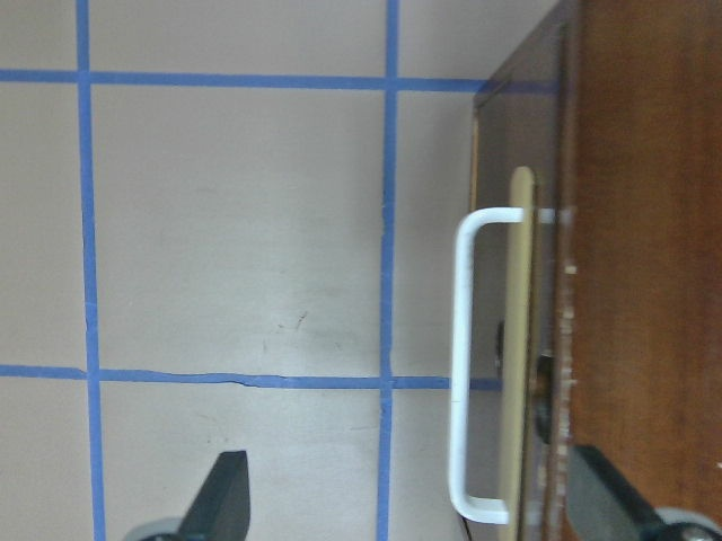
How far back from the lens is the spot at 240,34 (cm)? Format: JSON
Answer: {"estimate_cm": 40.4}
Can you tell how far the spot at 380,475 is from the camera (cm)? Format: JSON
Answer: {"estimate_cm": 44.4}
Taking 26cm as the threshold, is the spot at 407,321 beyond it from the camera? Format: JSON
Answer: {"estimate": true}
